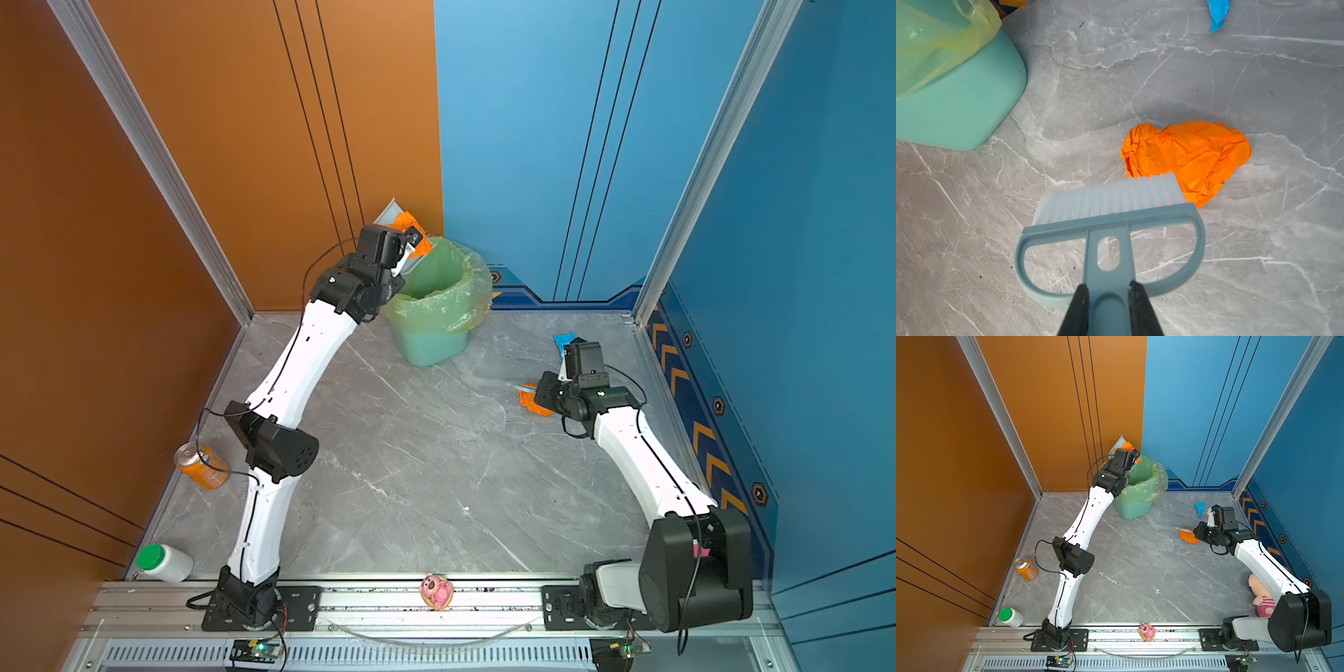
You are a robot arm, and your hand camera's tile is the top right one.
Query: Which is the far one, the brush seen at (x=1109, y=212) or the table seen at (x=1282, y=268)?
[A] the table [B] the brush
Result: A
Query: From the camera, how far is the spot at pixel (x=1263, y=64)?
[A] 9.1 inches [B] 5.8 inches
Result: A
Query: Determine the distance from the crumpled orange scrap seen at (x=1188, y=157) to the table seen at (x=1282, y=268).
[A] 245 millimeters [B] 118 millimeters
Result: B
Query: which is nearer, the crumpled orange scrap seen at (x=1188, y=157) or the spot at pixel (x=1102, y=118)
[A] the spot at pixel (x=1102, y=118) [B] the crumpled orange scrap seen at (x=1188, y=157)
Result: B
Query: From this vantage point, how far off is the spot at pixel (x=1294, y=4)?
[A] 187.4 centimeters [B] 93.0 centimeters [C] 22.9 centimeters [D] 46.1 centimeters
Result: C
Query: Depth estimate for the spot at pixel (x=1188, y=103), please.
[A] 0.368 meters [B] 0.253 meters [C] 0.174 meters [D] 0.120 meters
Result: B
